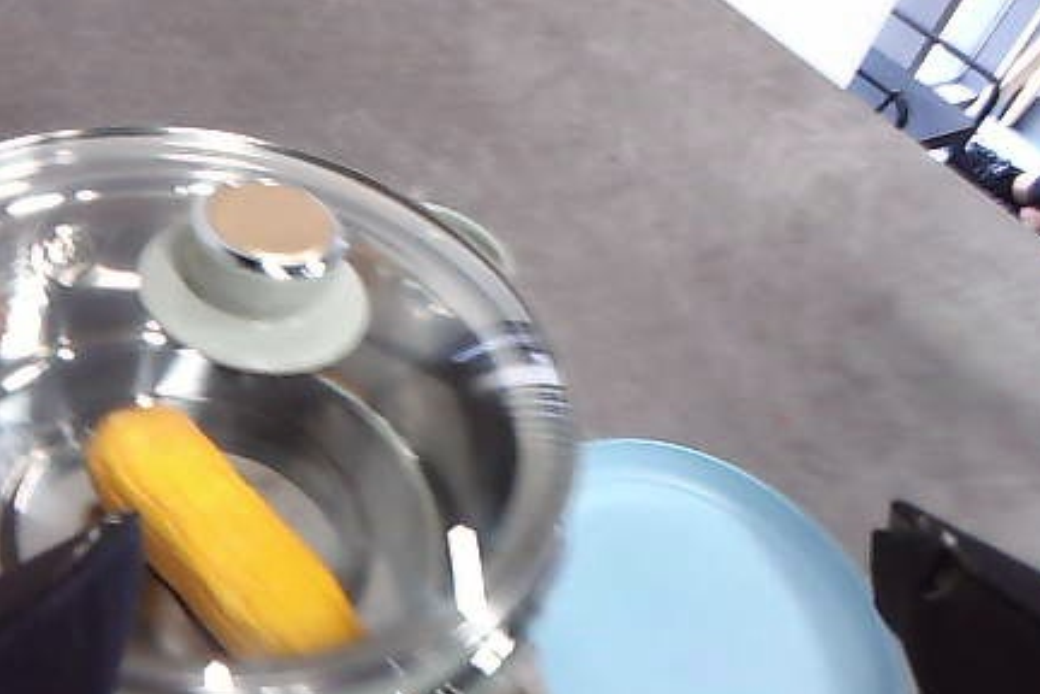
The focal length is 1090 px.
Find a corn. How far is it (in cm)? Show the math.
Location: (220, 528)
Edge pixels: (169, 587), (266, 496)
Apparent size = sqrt((266 - 169)^2 + (587 - 496)^2) = 133 px
True size: about 3.9 cm
Distance from the camera = focal length * true size / apparent size = 1090 * 3.9 / 133 = 32.0 cm
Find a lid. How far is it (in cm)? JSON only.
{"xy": [90, 348], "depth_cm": 41.6}
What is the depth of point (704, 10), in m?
1.101
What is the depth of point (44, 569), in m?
0.112
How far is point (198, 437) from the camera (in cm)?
35.1
